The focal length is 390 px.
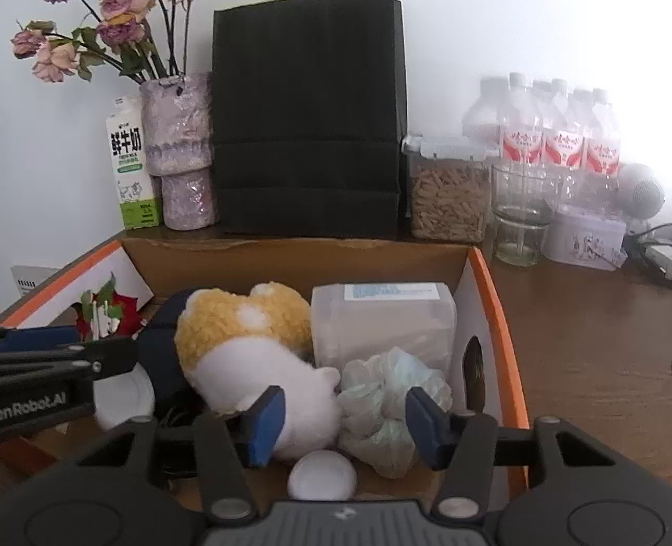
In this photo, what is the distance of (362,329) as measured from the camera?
0.217m

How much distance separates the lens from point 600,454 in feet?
0.204

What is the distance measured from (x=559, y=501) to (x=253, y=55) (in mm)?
534

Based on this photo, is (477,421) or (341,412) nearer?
(477,421)

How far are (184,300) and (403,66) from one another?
1.272ft

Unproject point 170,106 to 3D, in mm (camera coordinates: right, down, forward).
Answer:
(-238, -242, 484)

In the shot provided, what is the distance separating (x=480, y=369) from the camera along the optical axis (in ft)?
0.636

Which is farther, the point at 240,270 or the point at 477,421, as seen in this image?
the point at 240,270

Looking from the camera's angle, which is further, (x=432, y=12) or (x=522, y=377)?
(x=432, y=12)

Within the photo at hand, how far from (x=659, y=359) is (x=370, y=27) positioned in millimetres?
458

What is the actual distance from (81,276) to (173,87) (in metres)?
0.322

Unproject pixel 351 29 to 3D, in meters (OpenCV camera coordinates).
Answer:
(0.016, -0.292, 0.396)

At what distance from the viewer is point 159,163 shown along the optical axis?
0.519 metres

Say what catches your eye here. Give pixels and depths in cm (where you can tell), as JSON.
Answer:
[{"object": "cardboard box", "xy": [499, 344], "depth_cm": 17.6}, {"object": "white cap", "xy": [322, 477]}]

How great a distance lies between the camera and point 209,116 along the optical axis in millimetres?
520

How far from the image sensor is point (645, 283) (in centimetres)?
36.7

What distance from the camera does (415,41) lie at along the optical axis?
0.476m

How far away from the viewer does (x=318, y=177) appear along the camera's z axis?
0.488m
